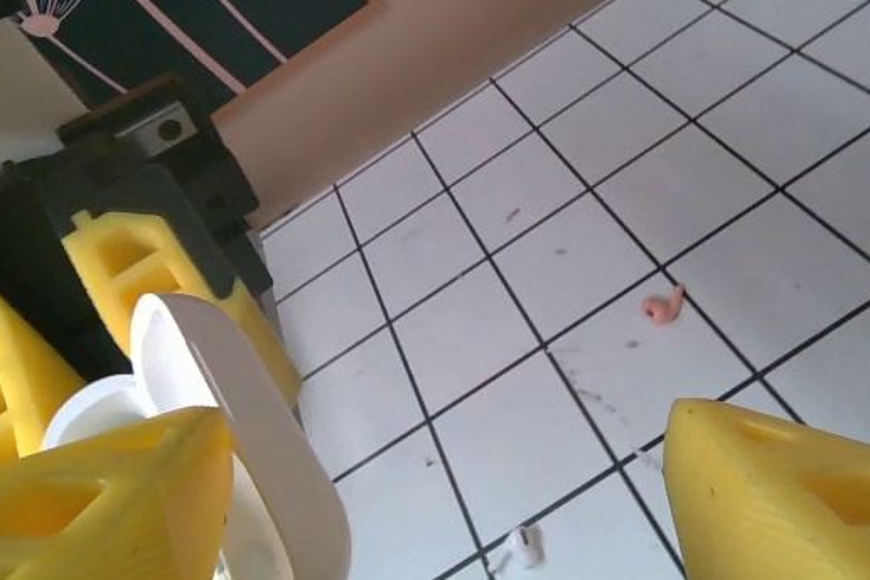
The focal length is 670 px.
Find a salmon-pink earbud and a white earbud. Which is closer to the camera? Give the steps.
Salmon-pink earbud: at (665, 307), depth ≈ 44.6 cm
White earbud: at (525, 550), depth ≈ 38.7 cm
Compare the depths: 38.7 < 44.6
Answer: white earbud
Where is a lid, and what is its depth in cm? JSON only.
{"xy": [243, 447], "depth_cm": 9.2}
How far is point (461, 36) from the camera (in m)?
0.747
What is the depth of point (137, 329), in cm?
11.5
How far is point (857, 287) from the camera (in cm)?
40.2
